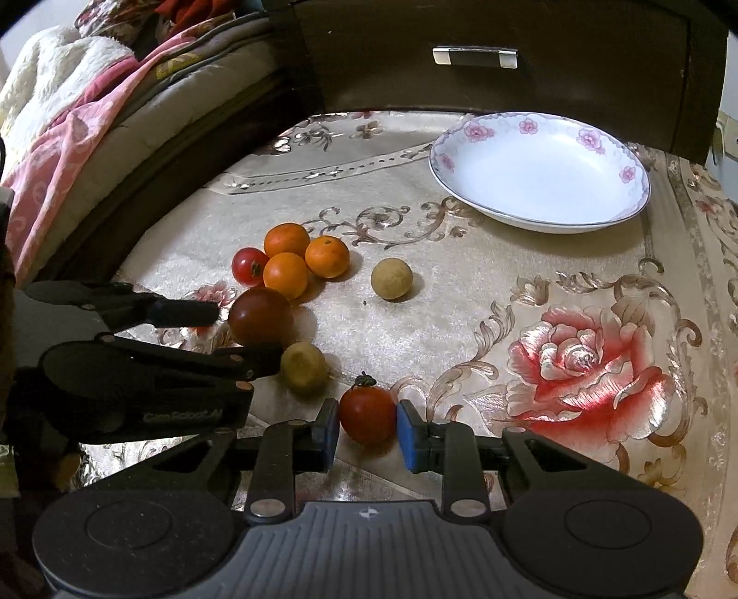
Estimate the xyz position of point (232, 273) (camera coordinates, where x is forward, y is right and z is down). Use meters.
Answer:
(0.265, -0.115, -0.043)

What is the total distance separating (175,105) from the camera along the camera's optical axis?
0.928ft

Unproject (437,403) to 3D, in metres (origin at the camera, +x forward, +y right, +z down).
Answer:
(0.169, 0.034, 0.040)

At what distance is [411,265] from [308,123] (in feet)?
1.055

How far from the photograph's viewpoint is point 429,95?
33.3cm

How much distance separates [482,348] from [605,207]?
0.508ft

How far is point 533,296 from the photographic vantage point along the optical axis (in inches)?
7.47

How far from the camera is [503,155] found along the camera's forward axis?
266 mm

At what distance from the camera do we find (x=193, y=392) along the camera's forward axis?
0.111 meters

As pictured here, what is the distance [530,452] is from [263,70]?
0.534m

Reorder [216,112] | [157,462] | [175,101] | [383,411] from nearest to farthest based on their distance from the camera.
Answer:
1. [157,462]
2. [383,411]
3. [175,101]
4. [216,112]

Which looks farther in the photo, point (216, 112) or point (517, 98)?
point (216, 112)

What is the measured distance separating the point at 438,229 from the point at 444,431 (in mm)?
181

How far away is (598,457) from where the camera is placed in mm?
128

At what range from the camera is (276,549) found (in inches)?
1.77

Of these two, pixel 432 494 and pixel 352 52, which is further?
pixel 352 52

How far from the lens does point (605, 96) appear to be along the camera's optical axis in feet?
0.734

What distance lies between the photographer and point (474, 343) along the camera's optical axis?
0.600ft

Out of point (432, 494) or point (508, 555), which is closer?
point (508, 555)

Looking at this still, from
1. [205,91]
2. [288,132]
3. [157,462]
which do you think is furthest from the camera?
[288,132]

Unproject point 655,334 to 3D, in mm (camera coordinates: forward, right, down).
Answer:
(150, 169, 6)

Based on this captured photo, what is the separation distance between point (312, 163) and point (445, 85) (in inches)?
7.08

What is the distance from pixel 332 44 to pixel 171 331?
0.382 metres
